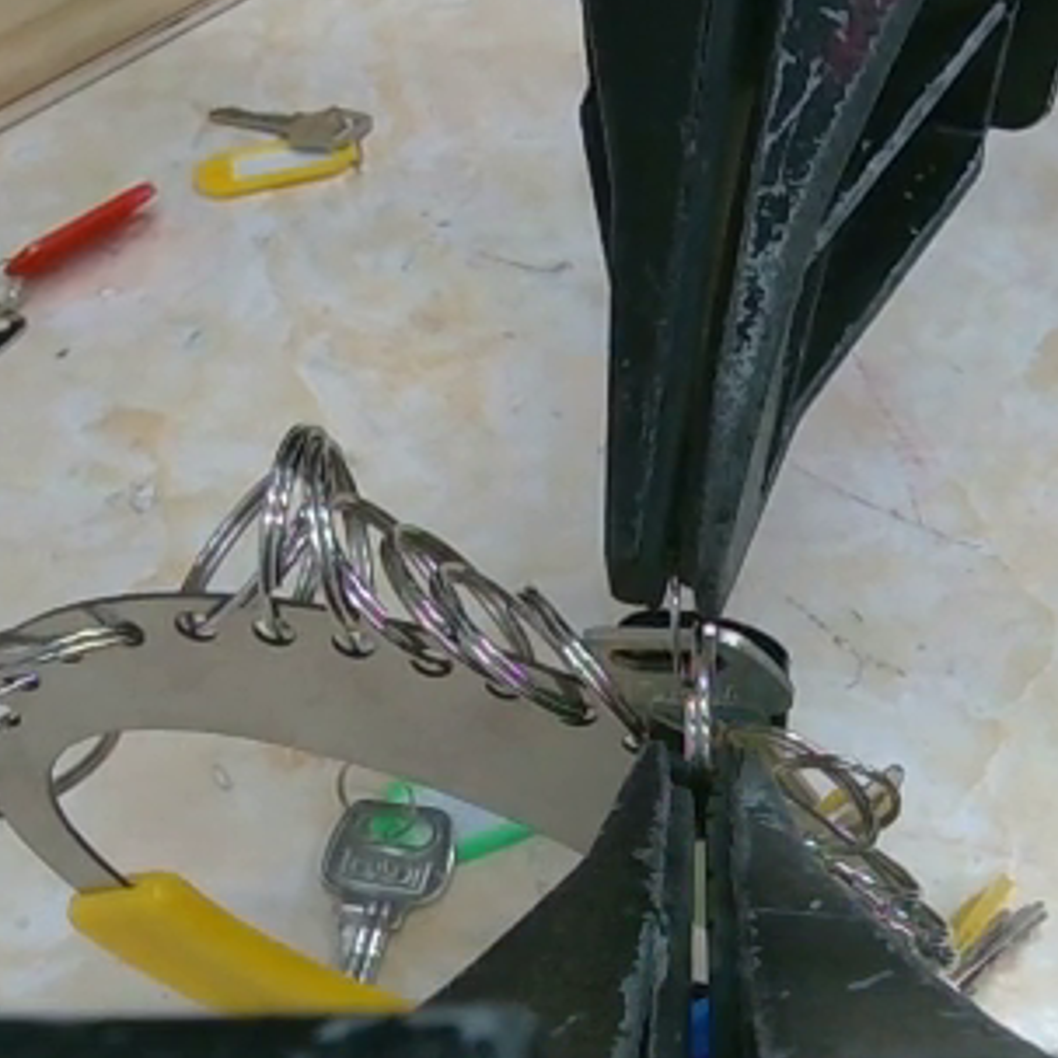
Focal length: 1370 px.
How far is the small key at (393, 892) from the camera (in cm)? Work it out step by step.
Physical span ≈ 2.2 cm
Opposite edges: (329, 892), (441, 892)
Span in the image = 441 - 329 = 112 px
Distance from the camera = focal length * physical span / span in the image = 1370 * 2.2 / 112 = 26.9 cm
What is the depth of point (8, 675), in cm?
14.3
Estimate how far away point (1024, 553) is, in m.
0.311
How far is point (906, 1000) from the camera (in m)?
0.084
